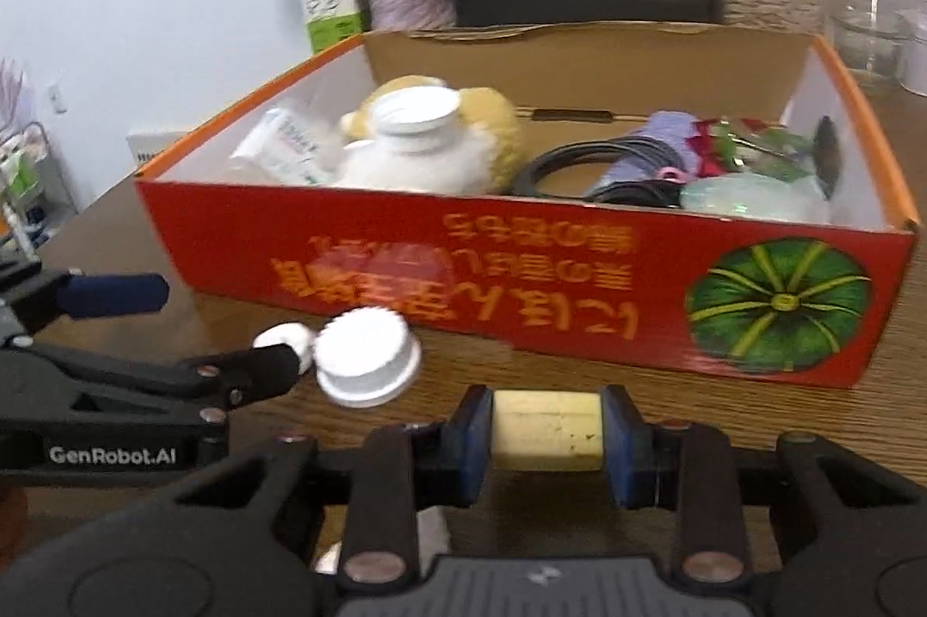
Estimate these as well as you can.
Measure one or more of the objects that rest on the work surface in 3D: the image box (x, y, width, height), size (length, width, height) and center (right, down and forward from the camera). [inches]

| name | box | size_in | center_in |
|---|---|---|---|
| white plastic cap | [314, 307, 107, 101] | [1.5, 1.4, 0.7] | [-1.4, 0.8, 8.7] |

